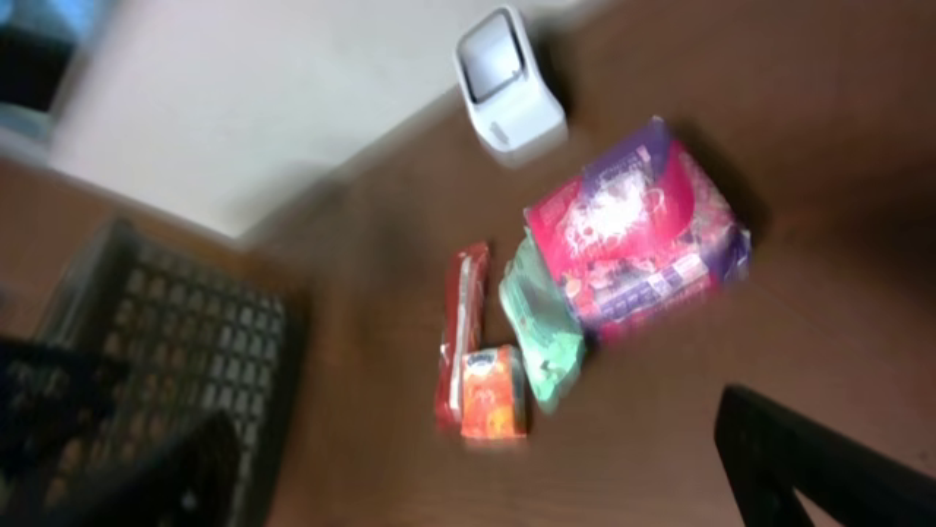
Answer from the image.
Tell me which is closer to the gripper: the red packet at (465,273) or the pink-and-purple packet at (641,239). Of the pink-and-purple packet at (641,239) and the red packet at (465,273), the fingertips are closer to the pink-and-purple packet.
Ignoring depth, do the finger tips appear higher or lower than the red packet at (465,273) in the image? The finger tips are lower in the image.
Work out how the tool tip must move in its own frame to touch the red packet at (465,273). The fingertips will meet the red packet at (465,273) after a gripper-frame move of 0.1 cm left, 13.7 cm down and 35.7 cm forward.
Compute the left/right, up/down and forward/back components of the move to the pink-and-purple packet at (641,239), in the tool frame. In the end effector's own frame, reaching the pink-and-purple packet at (641,239) takes a move of 11.8 cm right, 4.7 cm down and 22.5 cm forward.
